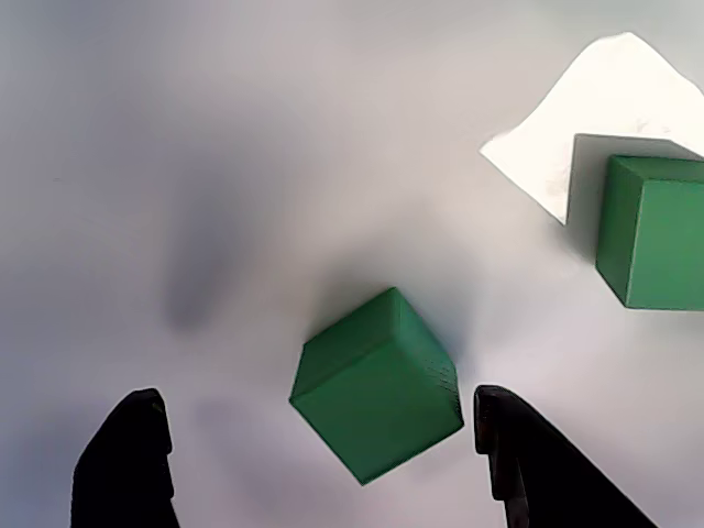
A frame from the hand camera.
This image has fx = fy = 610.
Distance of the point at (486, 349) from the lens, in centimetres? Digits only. 10.8
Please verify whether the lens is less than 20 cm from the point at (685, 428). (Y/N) Y.
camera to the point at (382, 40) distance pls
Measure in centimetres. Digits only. 9.3
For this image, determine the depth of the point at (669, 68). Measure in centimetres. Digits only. 9.5
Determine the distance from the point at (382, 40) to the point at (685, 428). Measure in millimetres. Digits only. 102
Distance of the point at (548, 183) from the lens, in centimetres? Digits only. 10.0
